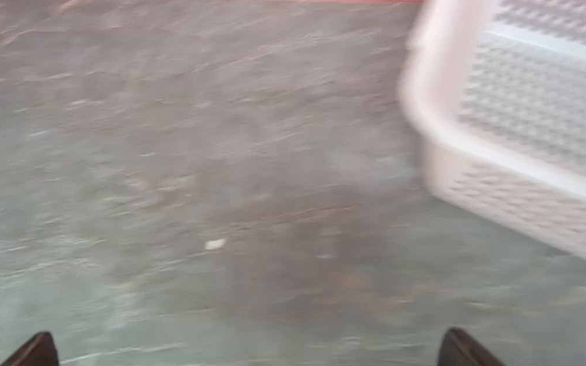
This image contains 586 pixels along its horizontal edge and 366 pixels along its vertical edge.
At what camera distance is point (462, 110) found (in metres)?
0.347

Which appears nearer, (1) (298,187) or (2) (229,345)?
(2) (229,345)

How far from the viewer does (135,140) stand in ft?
1.075

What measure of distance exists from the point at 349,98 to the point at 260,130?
0.283ft

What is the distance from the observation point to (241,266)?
28.1 centimetres

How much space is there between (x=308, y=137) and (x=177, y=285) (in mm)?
152

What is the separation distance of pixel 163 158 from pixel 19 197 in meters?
0.120

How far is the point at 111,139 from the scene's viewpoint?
0.328m

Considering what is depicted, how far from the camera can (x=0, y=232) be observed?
0.930 ft

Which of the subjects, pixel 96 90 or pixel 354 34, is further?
pixel 354 34

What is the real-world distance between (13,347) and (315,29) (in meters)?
0.359

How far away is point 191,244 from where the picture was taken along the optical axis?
11.29 inches

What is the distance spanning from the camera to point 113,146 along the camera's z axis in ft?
1.064

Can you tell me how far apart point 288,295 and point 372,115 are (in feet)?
0.536

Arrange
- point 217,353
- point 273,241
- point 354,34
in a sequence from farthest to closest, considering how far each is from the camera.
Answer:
point 354,34, point 273,241, point 217,353

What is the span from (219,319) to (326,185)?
122 millimetres

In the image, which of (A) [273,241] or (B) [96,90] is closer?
(A) [273,241]

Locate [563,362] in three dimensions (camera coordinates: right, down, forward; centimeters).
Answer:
(15.4, 9.5, 26.4)

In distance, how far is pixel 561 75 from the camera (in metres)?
0.369

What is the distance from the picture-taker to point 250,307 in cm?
26.9

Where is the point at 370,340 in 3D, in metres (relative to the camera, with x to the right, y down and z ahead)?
(0.045, 0.089, 0.264)

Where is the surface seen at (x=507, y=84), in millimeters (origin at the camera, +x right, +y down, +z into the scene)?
(184, -83, 362)

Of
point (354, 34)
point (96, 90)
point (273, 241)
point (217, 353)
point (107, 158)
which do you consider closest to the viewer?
point (217, 353)
